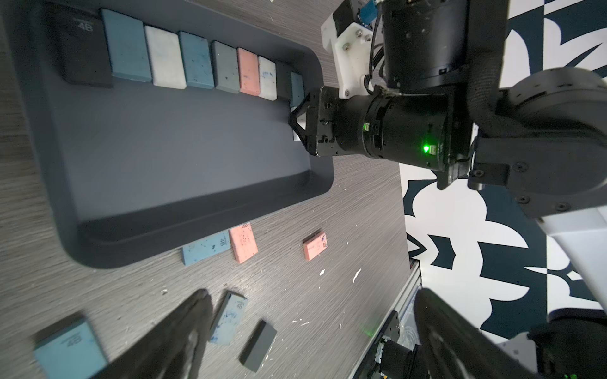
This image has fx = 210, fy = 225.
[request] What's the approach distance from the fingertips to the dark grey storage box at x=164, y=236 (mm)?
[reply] 79 mm
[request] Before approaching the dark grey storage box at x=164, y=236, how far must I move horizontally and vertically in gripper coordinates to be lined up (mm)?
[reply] 123 mm left, then 32 mm down
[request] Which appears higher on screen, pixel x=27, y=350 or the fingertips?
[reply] the fingertips
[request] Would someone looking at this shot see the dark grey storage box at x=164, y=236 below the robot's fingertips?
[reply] no
